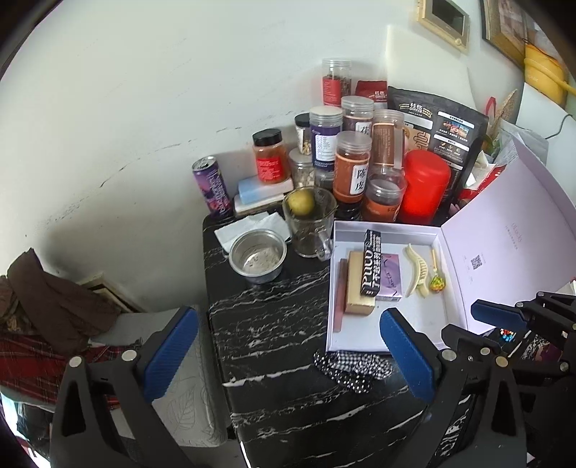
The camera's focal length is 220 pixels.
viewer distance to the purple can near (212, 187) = 43 cm.
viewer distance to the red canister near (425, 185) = 34 cm.
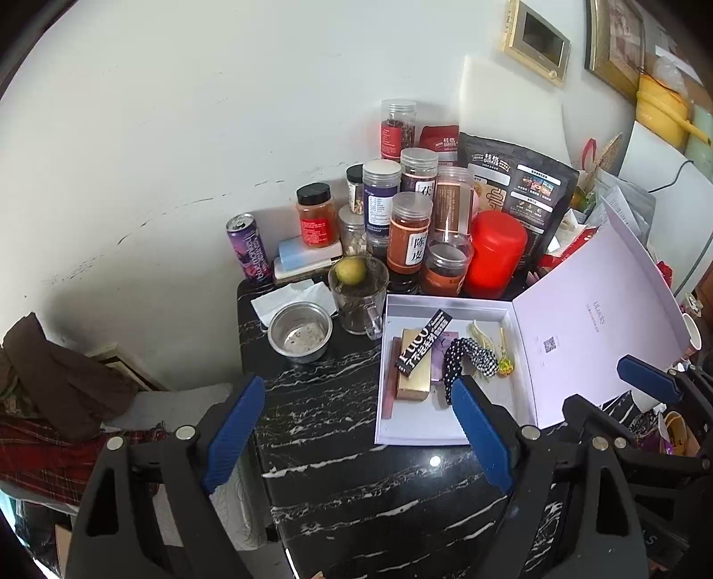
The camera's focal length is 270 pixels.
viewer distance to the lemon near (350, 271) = 48 cm.
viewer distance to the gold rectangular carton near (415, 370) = 37 cm.
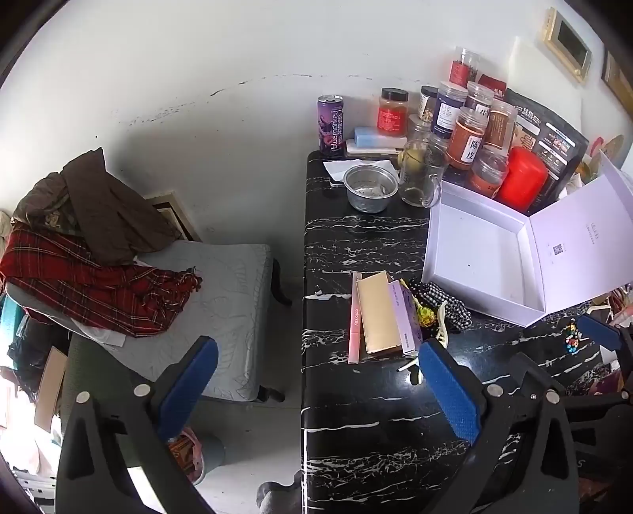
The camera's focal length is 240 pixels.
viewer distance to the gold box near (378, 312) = 29 cm.
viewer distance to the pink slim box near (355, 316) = 32 cm.
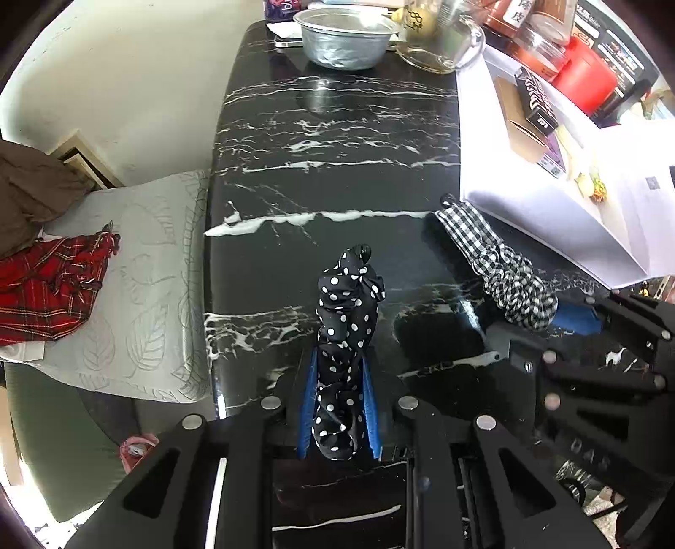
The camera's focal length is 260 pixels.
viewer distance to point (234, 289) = 13 cm.
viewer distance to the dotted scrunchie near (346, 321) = 11 cm.
